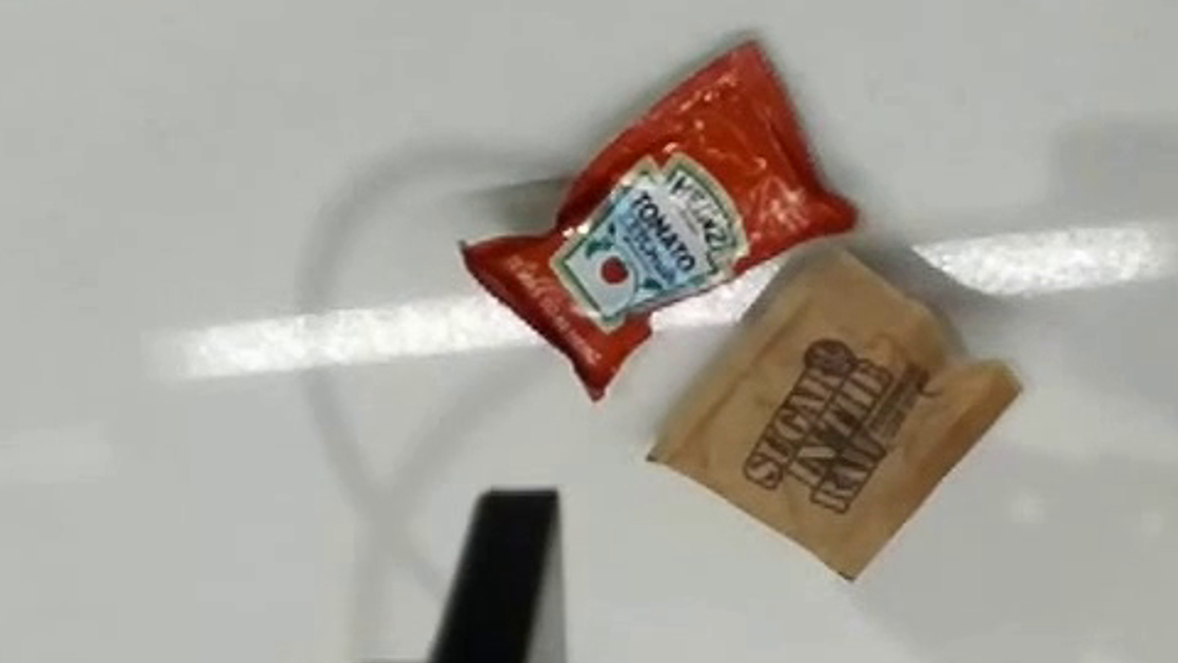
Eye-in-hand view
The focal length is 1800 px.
1. To get the brown packet at pixel [833, 413] to the horizontal middle of the wrist-camera image, which way does it need to be moved sideways?
Left
2. With respect to the red ketchup packet at pixel [700, 200], does the brown packet at pixel [833, 413] appear down or up in the frame?
Down
3. Quick check: is the brown packet at pixel [833, 413] too wide for fingers that open to 67 millimeters?
No
